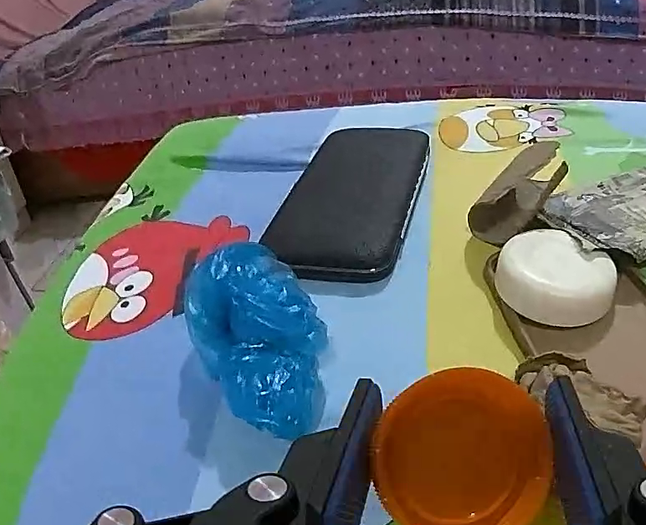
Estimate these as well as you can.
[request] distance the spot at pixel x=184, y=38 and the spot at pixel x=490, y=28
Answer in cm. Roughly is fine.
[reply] 70
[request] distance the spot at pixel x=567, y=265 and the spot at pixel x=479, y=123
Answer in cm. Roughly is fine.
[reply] 20
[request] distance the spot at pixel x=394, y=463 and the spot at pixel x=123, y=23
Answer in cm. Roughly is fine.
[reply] 149
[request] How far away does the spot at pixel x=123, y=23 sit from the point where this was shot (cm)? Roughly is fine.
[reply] 127
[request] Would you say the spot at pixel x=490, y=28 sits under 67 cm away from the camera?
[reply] No.
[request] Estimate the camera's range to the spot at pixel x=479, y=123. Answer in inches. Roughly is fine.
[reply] 15
